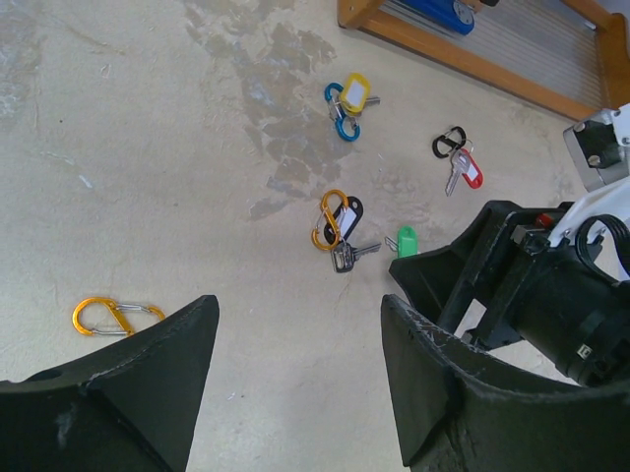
Input: If paper is unrolled rightward across the image from beyond both, which of the black clip at <443, 138> or the orange clip at <327, 215> vanishes under it first?
Output: the orange clip
Input: If the robot grabbed the orange clip at <327, 215> when it meant to grab the black clip at <443, 138>, did it err to the left or right?
Output: left
Input: Mirror the photo across its vertical centre line. From the silver key at <460, 161>, which way is the blue clip at <342, 117> now, right or left?
Output: right
Input: Would shifting the blue clip at <342, 117> to the left, in the camera's view, reduce its clearance from the silver key at <460, 161>?
Output: no
Input: Rotating the picture 90 degrees counterclockwise, which would sit farther left, the orange clip at <327, 215> or the blue clip at <342, 117>?
Output: the blue clip
